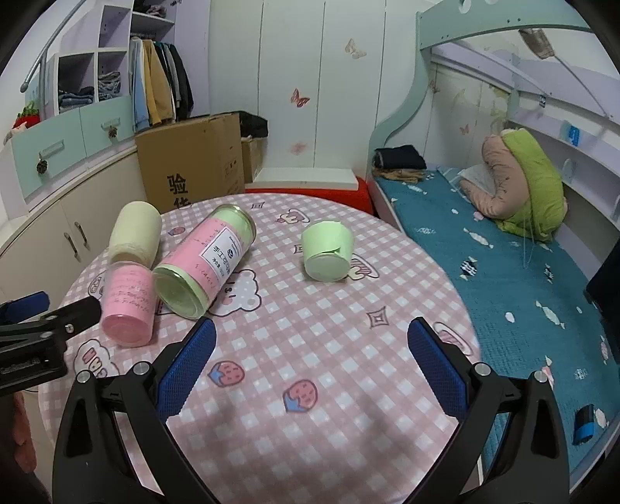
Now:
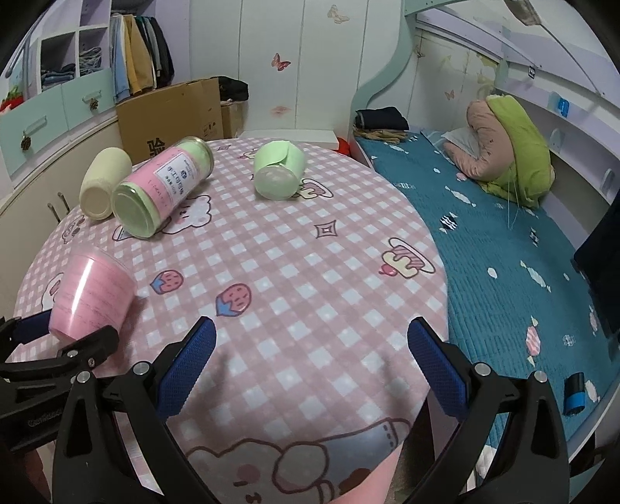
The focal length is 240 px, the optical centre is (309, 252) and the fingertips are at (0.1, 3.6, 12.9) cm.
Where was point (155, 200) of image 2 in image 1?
[204, 286]
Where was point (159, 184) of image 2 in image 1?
[207, 268]
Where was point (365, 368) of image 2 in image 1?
[418, 447]
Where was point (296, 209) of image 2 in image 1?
[347, 294]
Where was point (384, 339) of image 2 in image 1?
[432, 422]
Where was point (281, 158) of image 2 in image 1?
[336, 247]
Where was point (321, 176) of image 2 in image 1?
[364, 251]
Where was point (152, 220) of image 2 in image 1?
[201, 303]
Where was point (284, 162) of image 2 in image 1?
[339, 250]
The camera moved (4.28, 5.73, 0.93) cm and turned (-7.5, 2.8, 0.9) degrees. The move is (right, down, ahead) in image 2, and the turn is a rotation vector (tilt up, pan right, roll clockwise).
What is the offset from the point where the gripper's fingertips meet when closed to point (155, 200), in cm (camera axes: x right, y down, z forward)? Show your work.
Match in image 1: (204, 286)
Lens distortion: too large to triangulate
Depth ≈ 19.2 cm
Right of the camera ≈ -14.9 cm
Down from the camera ≈ -5.0 cm
Offset = (right, down, depth) − fingertips = (-14.9, -5.0, 19.2) − (0.1, 3.6, 12.9) = (-15.0, -8.6, 6.3) cm
Between the fingers? no
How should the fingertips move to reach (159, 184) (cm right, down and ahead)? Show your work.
Match in image 1: (207, 268)
Lens distortion: too large to triangulate
Depth ≈ 19.8 cm
Right of the camera ≈ -14.9 cm
Down from the camera ≈ -6.7 cm
Offset = (right, down, depth) − fingertips = (-14.9, -6.7, 19.8) − (0.1, 3.6, 12.9) = (-15.0, -10.3, 6.9) cm
Between the fingers? no
